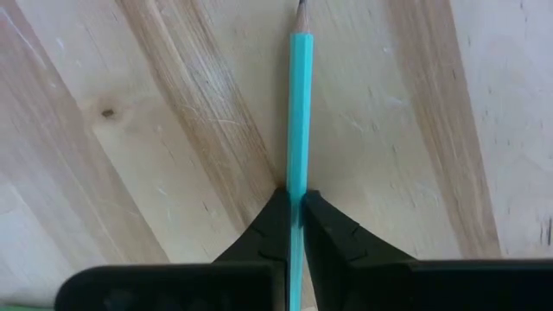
Operator: distance camera the spot at 103,165
(in centimeters) Answer in JSON.
Robot: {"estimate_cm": 11.3}
Operator: Could you tell me how far apart the spot at 203,136 and the spot at 416,123 really are, in centimeters? Answer in JSON.
Robot: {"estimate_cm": 7.9}
Operator: What is the direct line distance between the spot at 103,165 and the spot at 45,147, in centimeters? Answer in JSON.
Robot: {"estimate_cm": 2.4}
Operator: What distance is the spot at 416,123 from the camera at, in centimeters? Answer in JSON.
Robot: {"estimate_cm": 10.1}
Operator: What's the z-distance of the spot at 200,269 from the camera, in centimeters? Answer in JSON.
Robot: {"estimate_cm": 3.5}
Operator: distance from camera to the spot at 434,231, in centimeters? Answer in JSON.
Robot: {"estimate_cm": 11.4}
Operator: What depth would a depth sensor at the camera report for the spot at 45,147, in centimeters? Answer in JSON.
Robot: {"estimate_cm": 11.2}
Operator: What's the z-distance of the spot at 203,136 from the camera, in centimeters? Answer in JSON.
Robot: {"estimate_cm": 10.7}
